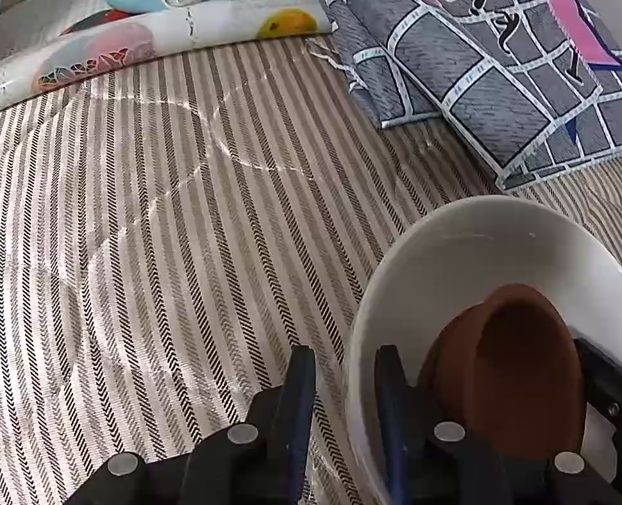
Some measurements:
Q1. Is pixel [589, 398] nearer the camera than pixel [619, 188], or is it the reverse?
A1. Pixel [589, 398].

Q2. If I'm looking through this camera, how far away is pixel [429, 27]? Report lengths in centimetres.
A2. Approximately 16.2 cm.

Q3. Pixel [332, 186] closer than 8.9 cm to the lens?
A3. No.

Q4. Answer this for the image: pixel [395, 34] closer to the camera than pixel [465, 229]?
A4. No.

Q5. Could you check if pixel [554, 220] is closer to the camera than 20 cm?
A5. Yes.

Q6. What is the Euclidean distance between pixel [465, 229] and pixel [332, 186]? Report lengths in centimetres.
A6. Approximately 7.8 cm.

